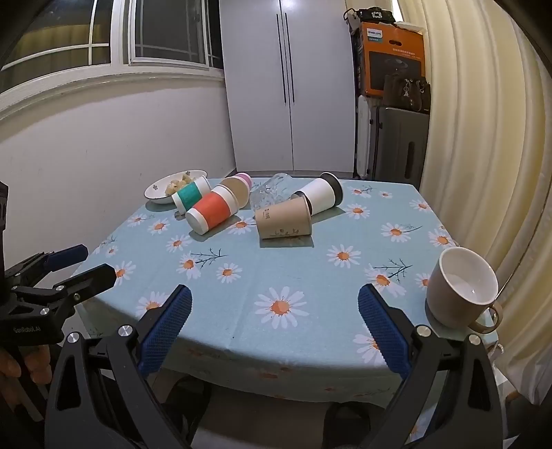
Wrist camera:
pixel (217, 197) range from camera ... 16 inches
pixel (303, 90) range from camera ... 52 inches
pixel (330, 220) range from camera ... 16 inches
